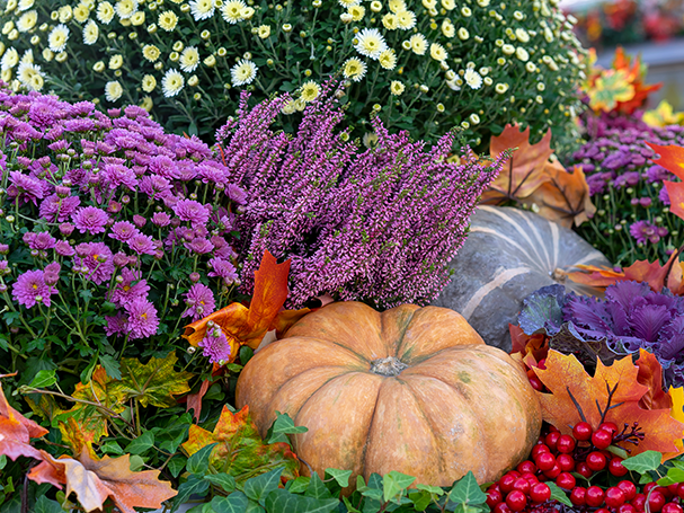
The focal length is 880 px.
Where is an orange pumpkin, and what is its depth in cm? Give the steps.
Position in the image: (394, 395)
Opposite edges: (246, 368), (539, 419)
Size in pixels = √((539 - 246)² + (419 - 368)²) = 297 px
Real size ≈ 29.6 cm
Depth = focal length · real size / size in pixels = 880 · 29.6 / 297 = 87.7 cm
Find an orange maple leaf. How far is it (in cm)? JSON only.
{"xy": [612, 399], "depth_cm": 87.0}
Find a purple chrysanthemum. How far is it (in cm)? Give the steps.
Position in the image: (33, 289)
Opposite edges: (14, 284), (56, 293)
Size in pixels = √((56 - 14)² + (293 - 284)²) = 43 px
Real size ≈ 3.9 cm
Depth = focal length · real size / size in pixels = 880 · 3.9 / 43 = 79.8 cm
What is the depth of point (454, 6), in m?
1.159
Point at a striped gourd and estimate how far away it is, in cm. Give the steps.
Position in the image: (512, 268)
Opposite edges: (449, 307), (570, 230)
Size in pixels = √((570 - 449)² + (307 - 230)²) = 143 px
Real size ≈ 18.3 cm
Depth = focal length · real size / size in pixels = 880 · 18.3 / 143 = 112.6 cm
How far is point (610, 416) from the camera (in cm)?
87.9
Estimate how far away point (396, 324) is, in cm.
100.5
